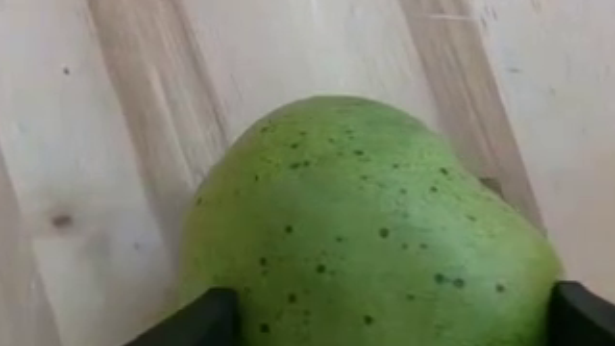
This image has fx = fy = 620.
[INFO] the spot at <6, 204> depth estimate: 16.4 cm
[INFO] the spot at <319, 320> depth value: 9.7 cm
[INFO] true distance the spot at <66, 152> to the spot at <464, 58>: 10.8 cm
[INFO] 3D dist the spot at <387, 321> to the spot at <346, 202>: 1.9 cm
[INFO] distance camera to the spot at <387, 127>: 11.0 cm
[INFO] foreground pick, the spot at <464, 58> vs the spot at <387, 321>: The spot at <387, 321>
